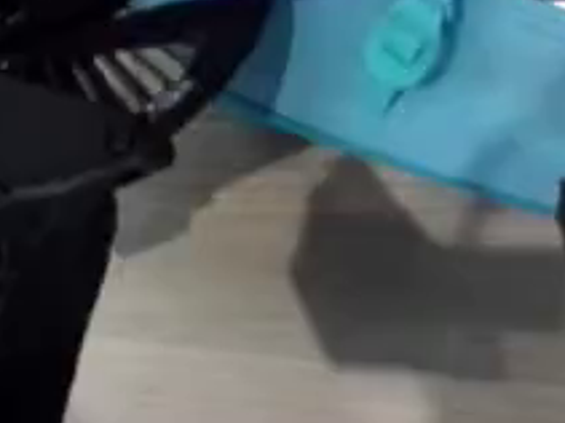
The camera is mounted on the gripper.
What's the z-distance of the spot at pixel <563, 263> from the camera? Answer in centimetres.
31.2cm
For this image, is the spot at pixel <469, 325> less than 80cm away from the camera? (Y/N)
Y
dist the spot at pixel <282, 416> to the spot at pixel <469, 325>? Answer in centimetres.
7.6cm
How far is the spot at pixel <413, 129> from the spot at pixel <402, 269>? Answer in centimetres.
6.9cm
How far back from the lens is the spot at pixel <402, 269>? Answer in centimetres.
33.4cm
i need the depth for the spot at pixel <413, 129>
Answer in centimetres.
28.1cm
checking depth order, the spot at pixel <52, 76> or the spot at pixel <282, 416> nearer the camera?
the spot at pixel <52, 76>
